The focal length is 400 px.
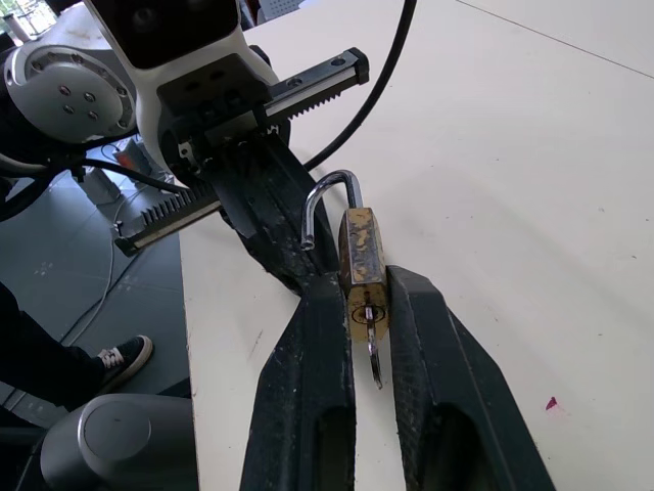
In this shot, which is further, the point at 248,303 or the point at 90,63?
the point at 248,303

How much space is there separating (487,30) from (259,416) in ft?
1.529

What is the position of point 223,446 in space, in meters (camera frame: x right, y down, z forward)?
(-0.050, 0.101, 0.201)

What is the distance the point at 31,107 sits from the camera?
20.8 centimetres

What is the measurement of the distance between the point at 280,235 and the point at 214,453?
13.3 cm

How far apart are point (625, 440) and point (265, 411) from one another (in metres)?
0.166

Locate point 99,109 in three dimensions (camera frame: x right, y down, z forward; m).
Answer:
(-0.121, -0.074, 0.217)

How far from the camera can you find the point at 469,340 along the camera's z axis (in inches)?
2.76

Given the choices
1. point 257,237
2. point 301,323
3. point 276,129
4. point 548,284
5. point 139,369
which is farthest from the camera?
point 139,369

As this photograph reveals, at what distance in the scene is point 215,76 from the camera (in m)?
0.143

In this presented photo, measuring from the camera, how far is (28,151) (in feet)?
0.802

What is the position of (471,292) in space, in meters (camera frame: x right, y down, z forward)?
(0.080, 0.025, 0.217)

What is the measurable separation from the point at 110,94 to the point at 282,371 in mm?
208

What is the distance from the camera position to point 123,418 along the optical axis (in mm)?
347

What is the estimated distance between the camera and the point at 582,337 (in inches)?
7.31

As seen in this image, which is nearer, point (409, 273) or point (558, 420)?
point (409, 273)

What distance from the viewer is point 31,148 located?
0.797 ft

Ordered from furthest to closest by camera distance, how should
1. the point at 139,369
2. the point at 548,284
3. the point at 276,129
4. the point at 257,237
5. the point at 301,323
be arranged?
the point at 139,369 > the point at 548,284 > the point at 276,129 > the point at 257,237 > the point at 301,323

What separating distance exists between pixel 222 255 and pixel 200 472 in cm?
14.1

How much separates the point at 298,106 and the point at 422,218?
129mm

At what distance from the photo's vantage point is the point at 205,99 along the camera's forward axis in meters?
0.145

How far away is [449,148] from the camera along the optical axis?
0.988 feet

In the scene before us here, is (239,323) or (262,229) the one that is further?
(239,323)
